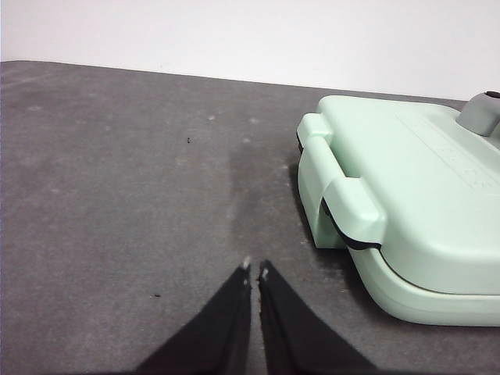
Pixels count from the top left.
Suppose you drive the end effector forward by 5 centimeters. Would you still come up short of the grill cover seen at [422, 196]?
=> yes
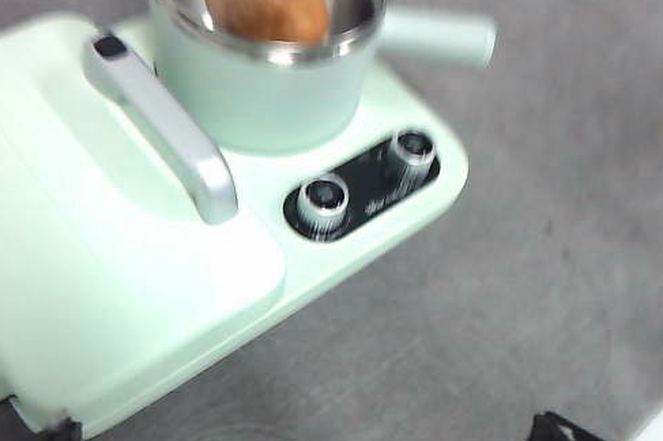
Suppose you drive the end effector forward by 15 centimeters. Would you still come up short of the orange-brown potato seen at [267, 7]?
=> yes
